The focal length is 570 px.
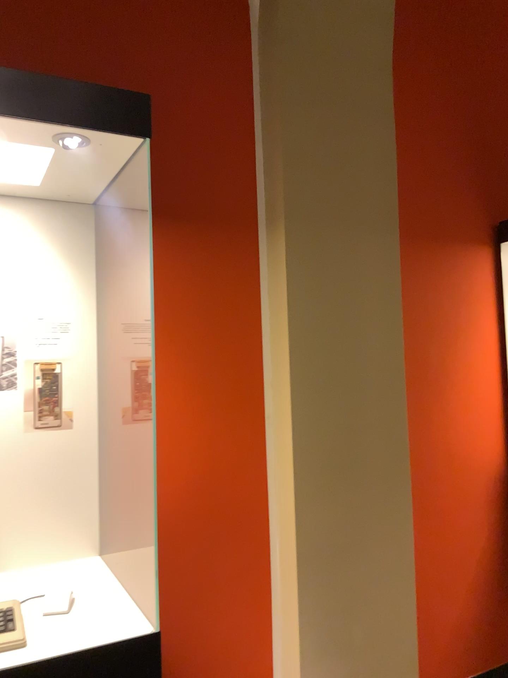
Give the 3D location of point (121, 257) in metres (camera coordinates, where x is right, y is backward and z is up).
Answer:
(-0.29, -1.25, 0.17)

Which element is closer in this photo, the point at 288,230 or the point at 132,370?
the point at 132,370

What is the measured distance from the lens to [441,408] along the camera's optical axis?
245 centimetres

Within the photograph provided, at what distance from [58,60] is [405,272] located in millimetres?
1534

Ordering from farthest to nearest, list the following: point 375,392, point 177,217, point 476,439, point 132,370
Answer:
point 476,439 > point 375,392 > point 177,217 > point 132,370

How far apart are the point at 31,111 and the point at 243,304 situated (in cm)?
104

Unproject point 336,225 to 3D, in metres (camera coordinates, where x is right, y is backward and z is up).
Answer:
(0.31, -2.10, 0.40)

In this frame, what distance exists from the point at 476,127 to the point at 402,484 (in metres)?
1.70

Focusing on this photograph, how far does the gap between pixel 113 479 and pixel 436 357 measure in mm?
1684

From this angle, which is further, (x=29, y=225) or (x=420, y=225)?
(x=420, y=225)

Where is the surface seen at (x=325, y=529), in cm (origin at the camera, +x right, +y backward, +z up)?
(26, -200, -70)

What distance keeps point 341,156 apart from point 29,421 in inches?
60.3

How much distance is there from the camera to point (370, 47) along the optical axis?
2238 millimetres

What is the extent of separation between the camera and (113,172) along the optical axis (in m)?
1.46

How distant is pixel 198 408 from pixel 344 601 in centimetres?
87

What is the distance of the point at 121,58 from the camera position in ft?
6.15

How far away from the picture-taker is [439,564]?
7.79 ft

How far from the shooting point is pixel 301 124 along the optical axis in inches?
80.3

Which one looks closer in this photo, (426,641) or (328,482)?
(328,482)

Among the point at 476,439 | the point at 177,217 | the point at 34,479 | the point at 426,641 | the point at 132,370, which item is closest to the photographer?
the point at 34,479

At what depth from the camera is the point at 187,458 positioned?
6.24 feet

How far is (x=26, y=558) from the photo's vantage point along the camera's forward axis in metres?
1.11

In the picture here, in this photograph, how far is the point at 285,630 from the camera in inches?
75.5
